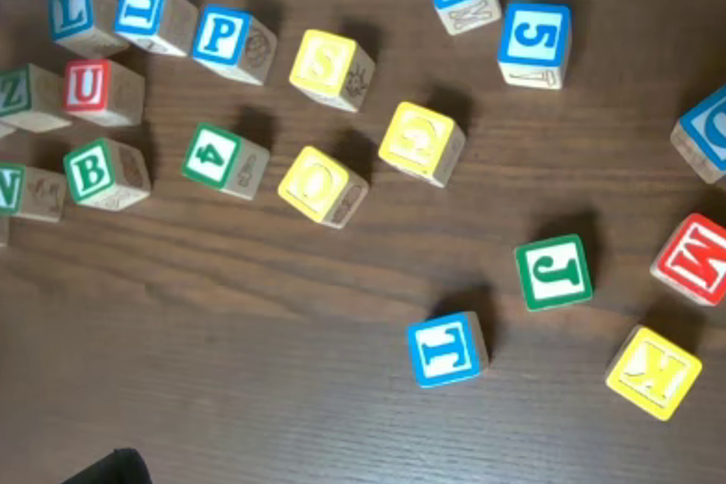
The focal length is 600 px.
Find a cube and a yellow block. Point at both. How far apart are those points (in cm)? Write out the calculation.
Cube: at (535, 43), depth ≈ 28.1 cm
Yellow block: at (654, 371), depth ≈ 25.9 cm
Difference in the image plane ≈ 15.7 cm
Depth difference = 28.1 − 25.9 = 2.2 cm
Distance = √(difference in the image plane² + depth difference²) = √(15.7² + 2.2²) = 15.9 cm
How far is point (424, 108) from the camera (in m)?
0.292
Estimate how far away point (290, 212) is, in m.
0.338
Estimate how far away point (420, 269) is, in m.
0.318
